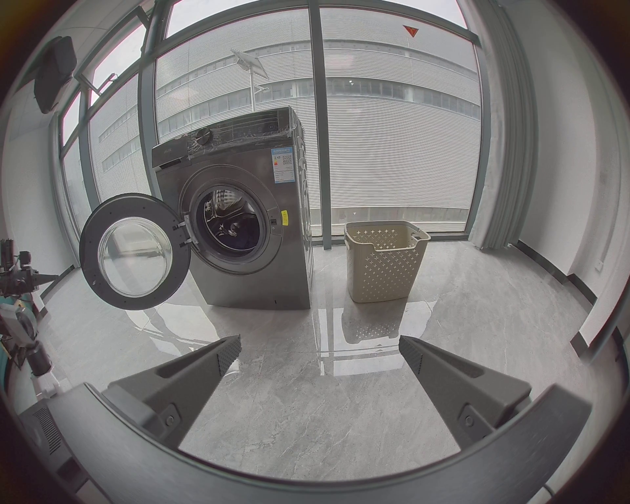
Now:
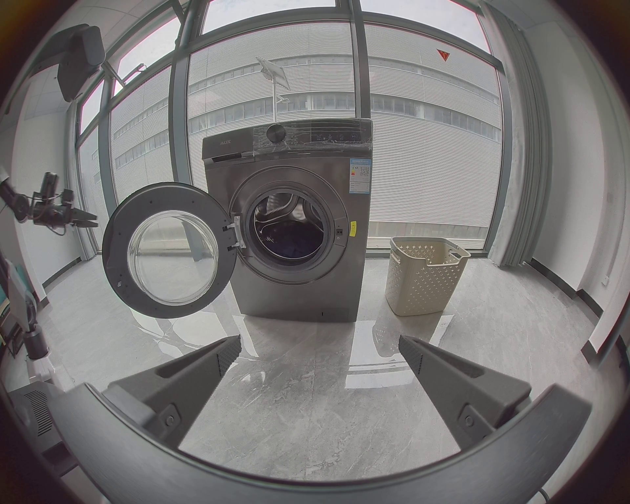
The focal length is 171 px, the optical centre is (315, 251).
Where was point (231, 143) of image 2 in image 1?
[172, 151]
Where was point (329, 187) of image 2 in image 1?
[256, 180]
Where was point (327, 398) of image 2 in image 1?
[271, 382]
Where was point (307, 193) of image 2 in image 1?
[238, 188]
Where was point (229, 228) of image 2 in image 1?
[179, 226]
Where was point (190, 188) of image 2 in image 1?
[141, 196]
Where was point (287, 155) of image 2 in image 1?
[216, 155]
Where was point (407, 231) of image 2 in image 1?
[378, 216]
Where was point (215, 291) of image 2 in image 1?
[174, 284]
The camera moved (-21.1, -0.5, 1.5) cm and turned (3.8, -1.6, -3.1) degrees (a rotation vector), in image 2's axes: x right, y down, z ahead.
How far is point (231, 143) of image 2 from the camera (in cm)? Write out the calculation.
Match in image 1: (172, 151)
Lens distortion: too large to triangulate
Estimated depth ≈ 47.1 cm
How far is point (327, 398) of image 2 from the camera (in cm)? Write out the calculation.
Match in image 1: (271, 382)
Lens distortion: too large to triangulate
Estimated depth ≈ 47.0 cm
